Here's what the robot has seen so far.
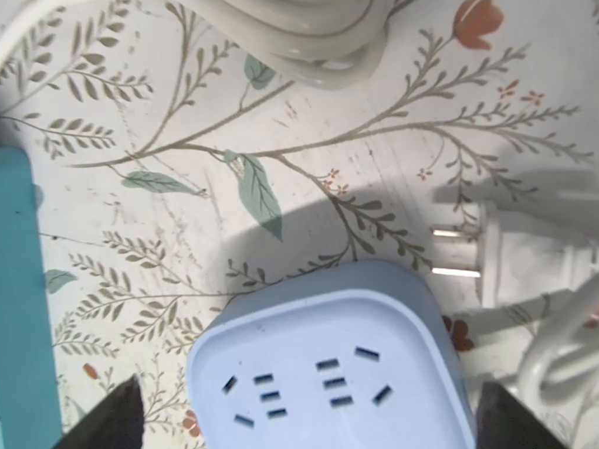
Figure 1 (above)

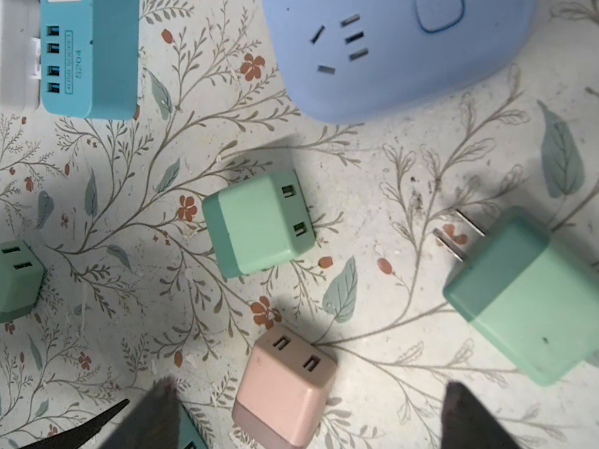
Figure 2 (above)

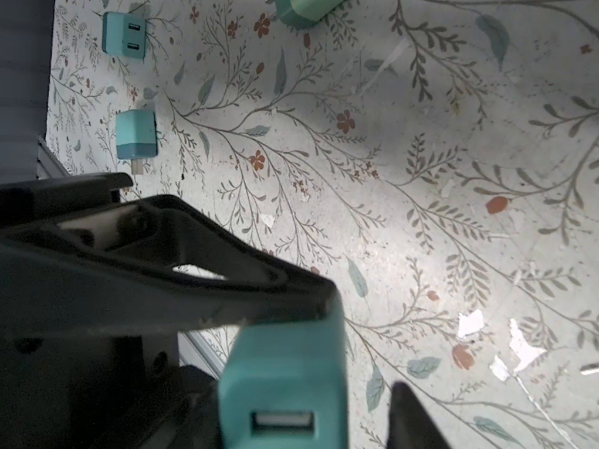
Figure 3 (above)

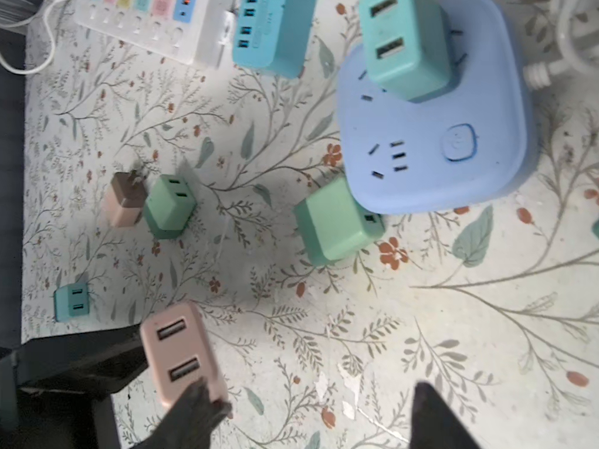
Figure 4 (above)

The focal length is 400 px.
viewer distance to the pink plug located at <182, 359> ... 0.180 meters
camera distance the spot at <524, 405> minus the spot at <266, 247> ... -0.117 meters
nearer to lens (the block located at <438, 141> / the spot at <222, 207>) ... The block located at <438, 141>
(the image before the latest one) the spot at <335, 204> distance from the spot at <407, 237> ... 0.054 meters
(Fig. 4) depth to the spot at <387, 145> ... 0.210 meters
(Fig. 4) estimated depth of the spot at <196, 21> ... 0.326 meters
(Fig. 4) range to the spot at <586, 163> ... 0.176 meters
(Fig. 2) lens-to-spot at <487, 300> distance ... 0.143 meters
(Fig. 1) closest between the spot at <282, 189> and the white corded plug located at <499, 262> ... The white corded plug located at <499, 262>
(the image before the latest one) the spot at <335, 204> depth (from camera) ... 0.263 meters
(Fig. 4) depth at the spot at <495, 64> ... 0.171 meters
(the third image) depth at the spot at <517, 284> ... 0.195 meters
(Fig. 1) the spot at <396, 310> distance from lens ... 0.127 meters
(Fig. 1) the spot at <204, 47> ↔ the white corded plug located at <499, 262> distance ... 0.131 meters
